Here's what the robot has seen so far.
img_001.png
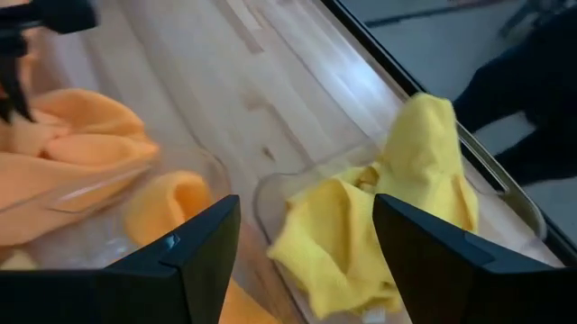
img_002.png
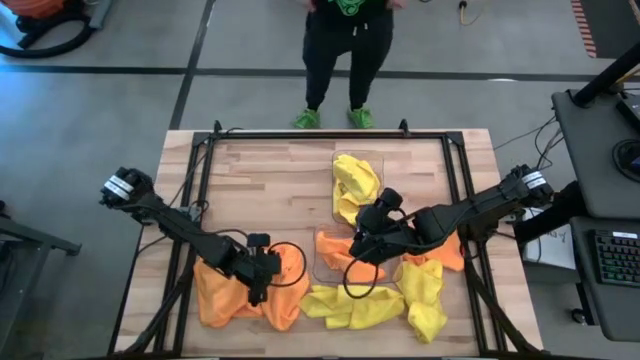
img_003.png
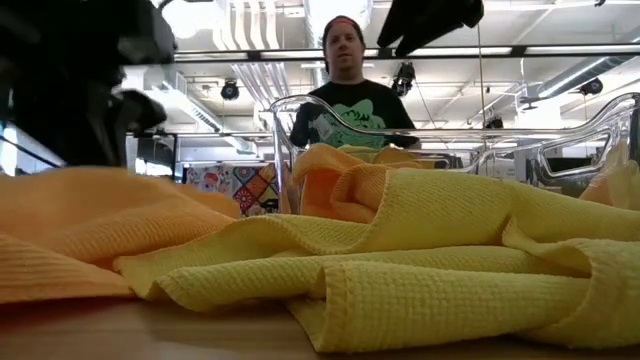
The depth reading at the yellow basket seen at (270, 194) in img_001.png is 34.7 centimeters.
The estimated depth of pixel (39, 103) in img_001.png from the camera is 29.6 centimeters.
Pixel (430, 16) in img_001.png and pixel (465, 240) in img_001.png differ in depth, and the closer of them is pixel (465, 240) in img_001.png.
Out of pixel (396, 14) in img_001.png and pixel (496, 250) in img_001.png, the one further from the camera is pixel (396, 14) in img_001.png.
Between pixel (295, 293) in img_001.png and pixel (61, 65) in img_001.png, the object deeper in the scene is pixel (61, 65) in img_001.png.
